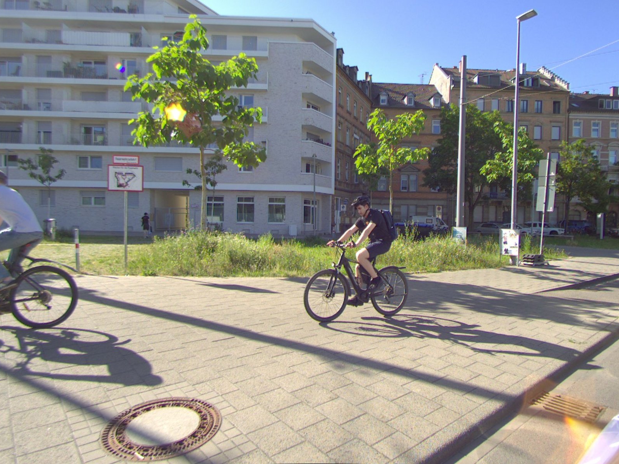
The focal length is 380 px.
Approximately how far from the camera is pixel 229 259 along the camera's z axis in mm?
9846

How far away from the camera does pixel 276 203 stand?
114 ft

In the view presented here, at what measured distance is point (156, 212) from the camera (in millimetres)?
35943

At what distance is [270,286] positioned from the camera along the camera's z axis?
24.6ft

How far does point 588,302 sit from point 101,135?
3751cm

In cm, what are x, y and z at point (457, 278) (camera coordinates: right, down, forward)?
(368, 111, 947)

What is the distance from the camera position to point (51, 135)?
33444 mm

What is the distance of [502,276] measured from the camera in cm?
1016

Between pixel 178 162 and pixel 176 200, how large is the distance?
8.23 metres

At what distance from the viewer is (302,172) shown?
3398 cm

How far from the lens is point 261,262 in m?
10.2

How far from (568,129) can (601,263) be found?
4414 centimetres

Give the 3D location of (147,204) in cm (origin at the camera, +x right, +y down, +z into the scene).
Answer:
(-1440, -236, 3456)

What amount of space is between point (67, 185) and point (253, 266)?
3161 centimetres

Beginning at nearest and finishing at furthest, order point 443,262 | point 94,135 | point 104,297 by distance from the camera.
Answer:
point 104,297 → point 443,262 → point 94,135

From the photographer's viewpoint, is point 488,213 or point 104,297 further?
point 488,213

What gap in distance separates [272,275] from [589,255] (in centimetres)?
1634

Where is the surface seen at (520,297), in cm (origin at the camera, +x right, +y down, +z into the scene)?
(414, 124, 743)

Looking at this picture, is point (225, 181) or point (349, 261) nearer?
point (349, 261)

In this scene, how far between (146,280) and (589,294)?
367 inches

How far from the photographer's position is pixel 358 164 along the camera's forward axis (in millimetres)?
14083

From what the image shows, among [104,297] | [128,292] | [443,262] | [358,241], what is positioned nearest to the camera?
[358,241]

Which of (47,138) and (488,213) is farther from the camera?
(488,213)
